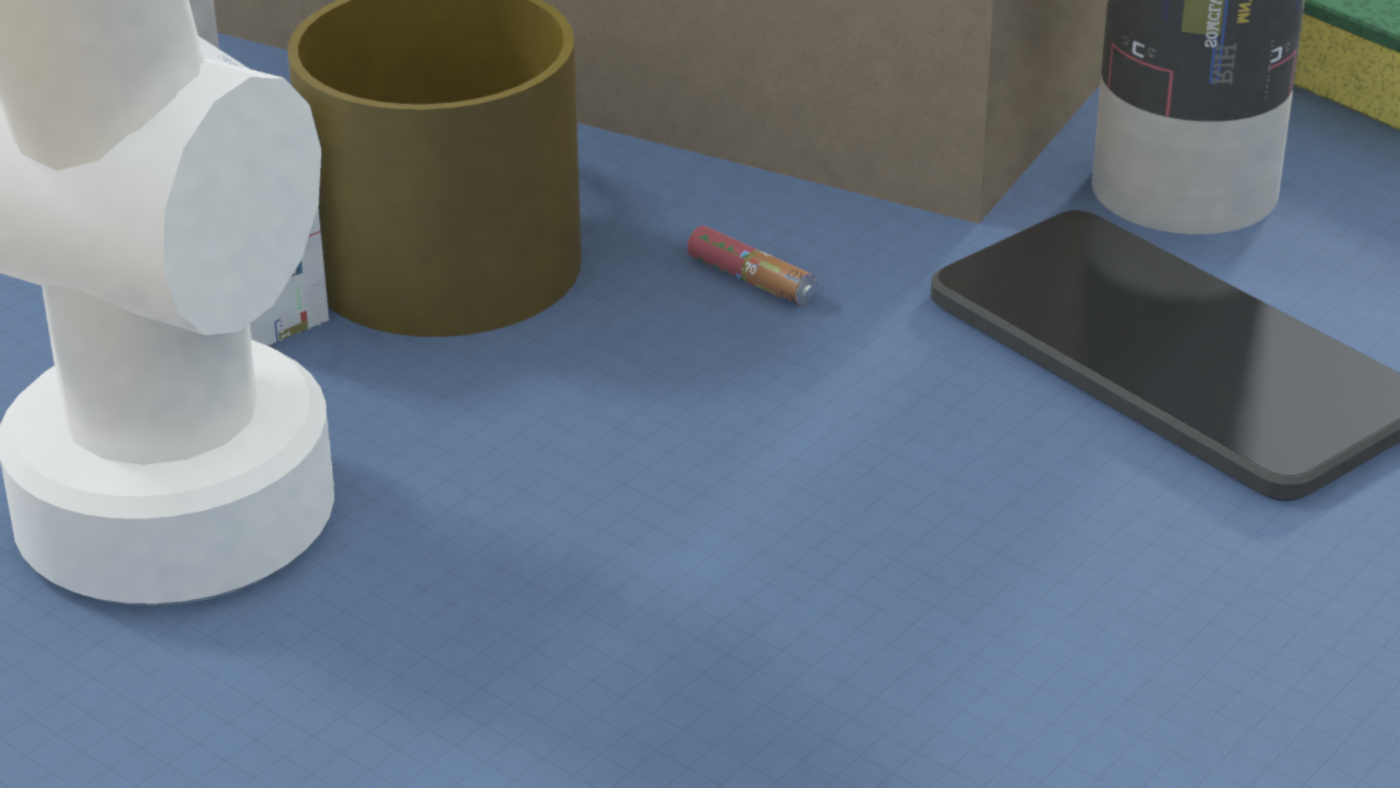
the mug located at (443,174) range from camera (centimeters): 77
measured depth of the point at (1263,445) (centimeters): 74
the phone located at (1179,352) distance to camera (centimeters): 78
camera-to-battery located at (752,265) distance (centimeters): 82
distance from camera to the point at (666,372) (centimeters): 79
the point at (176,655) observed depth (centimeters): 68
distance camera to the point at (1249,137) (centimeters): 83
